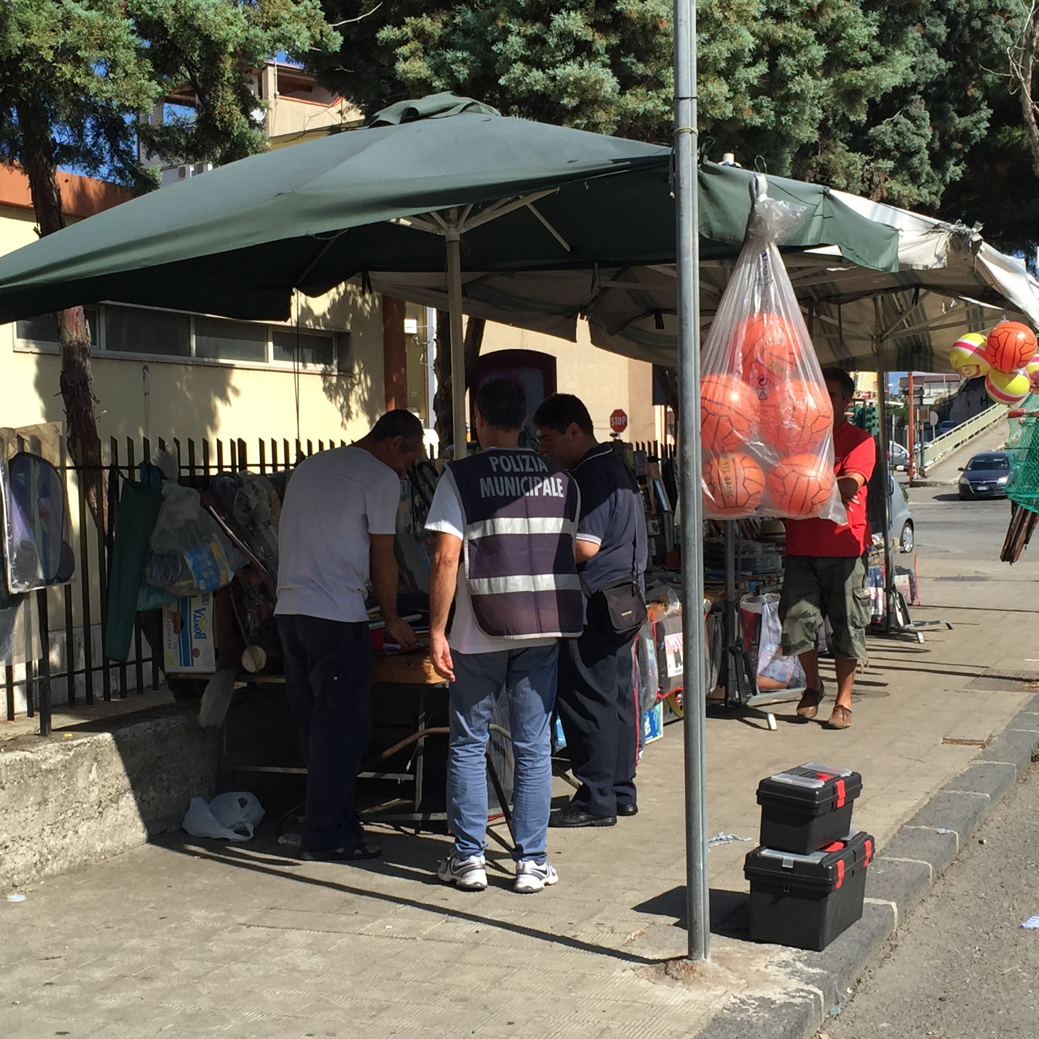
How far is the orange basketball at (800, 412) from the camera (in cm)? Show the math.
Endpoints: (796, 378), (796, 453)
True span ≈ 30.6 cm
Apparent span = 453 - 378 = 75 px
Focal length ≈ 1210 px
Depth = focal length * true span / apparent span = 1210 * 30.6 / 75 = 493.7 cm
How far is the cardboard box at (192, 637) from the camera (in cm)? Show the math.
Endpoints: (187, 596), (190, 672)
True span ≈ 36.7 cm
Apparent span = sqrt((190 - 187)^2 + (672 - 596)^2) = 76 px
Depth = focal length * true span / apparent span = 1210 * 36.7 / 76 = 584.3 cm
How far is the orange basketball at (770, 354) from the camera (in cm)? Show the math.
Endpoints: (770, 313), (770, 387)
True span ≈ 29.9 cm
Apparent span = 387 - 313 = 74 px
Depth = focal length * true span / apparent span = 1210 * 29.9 / 74 = 488.9 cm
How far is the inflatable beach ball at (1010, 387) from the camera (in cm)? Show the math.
Endpoints: (985, 386), (1029, 386)
True span ≈ 32.0 cm
Apparent span = 1029 - 985 = 44 px
Depth = focal length * true span / apparent span = 1210 * 32.0 / 44 = 880.0 cm
